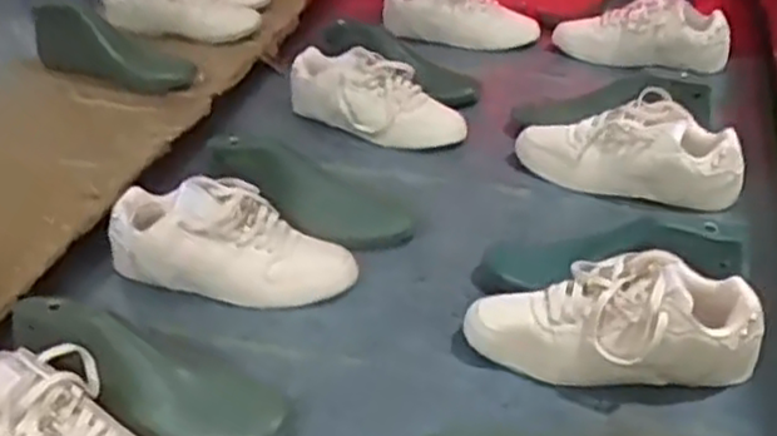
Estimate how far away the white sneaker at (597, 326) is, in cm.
76.0
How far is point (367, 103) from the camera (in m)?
1.07
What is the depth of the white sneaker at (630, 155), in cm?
99.2
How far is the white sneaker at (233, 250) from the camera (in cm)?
85.8
